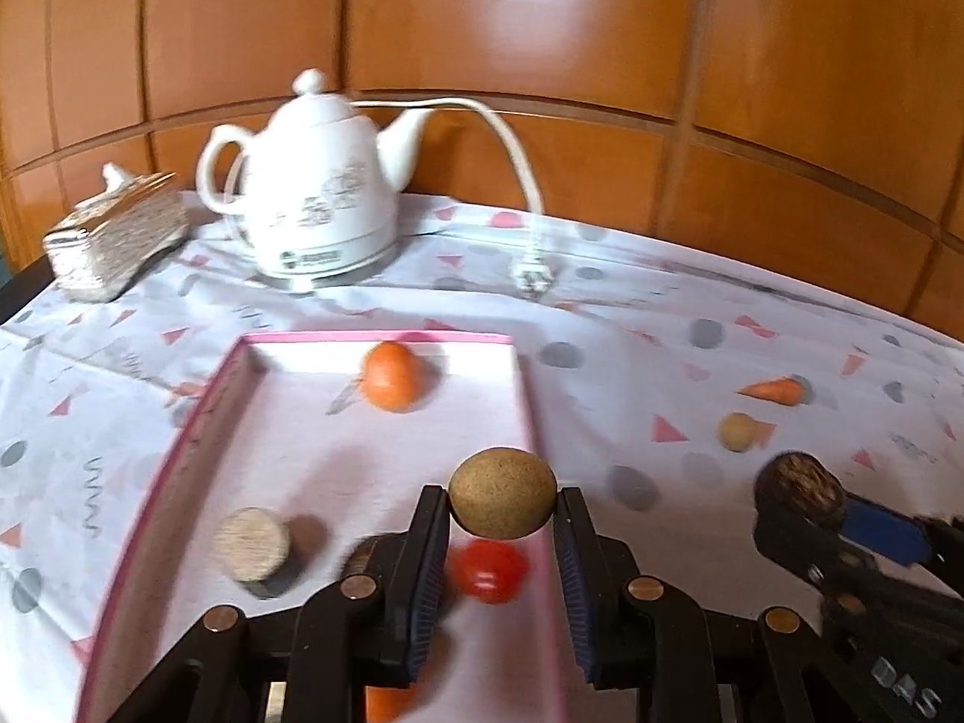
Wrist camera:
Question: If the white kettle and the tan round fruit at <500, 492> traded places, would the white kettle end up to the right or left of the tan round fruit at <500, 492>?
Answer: Right.

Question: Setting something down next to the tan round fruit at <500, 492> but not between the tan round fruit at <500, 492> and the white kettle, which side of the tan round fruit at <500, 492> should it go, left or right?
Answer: Right.

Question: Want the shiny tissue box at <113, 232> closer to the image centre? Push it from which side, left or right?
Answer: Left.

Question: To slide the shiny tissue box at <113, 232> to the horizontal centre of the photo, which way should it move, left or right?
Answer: Right.

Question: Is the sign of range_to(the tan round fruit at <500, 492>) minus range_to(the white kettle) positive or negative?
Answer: Negative.

